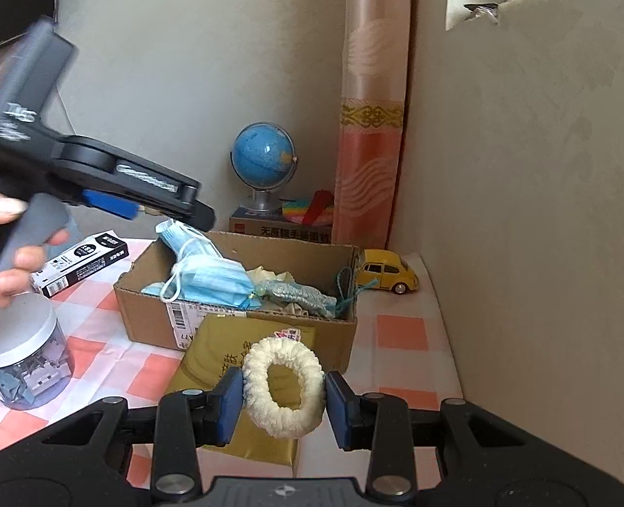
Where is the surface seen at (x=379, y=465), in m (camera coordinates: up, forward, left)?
(-0.040, 0.061, -0.014)

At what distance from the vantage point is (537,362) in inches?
8.02

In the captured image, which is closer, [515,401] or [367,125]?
[515,401]

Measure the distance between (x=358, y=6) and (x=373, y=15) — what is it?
0.039 metres

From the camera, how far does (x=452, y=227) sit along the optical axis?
0.432m

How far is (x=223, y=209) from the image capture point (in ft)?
4.490

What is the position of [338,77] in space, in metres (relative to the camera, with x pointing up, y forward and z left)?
(0.593, 1.134, -0.097)

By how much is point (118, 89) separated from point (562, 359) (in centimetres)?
150.6

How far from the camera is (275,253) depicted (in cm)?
41.7

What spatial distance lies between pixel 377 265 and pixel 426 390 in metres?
0.180

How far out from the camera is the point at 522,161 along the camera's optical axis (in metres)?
0.259

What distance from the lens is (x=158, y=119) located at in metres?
1.227

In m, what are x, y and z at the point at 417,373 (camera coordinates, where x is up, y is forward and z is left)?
(-0.112, 0.328, -0.102)

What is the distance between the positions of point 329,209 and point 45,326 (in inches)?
39.09

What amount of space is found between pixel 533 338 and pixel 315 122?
3.692 ft

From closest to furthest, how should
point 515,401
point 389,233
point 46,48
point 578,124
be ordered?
point 46,48 → point 578,124 → point 515,401 → point 389,233

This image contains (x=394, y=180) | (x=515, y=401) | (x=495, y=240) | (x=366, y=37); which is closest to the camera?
(x=515, y=401)

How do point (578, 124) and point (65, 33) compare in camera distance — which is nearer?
point (578, 124)

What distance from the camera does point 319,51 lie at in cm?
109.8

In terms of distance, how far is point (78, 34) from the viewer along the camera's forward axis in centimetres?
105.4

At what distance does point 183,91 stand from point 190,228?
1023 millimetres

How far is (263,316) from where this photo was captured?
0.294 m

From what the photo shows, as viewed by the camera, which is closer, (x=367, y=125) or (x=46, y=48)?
(x=46, y=48)
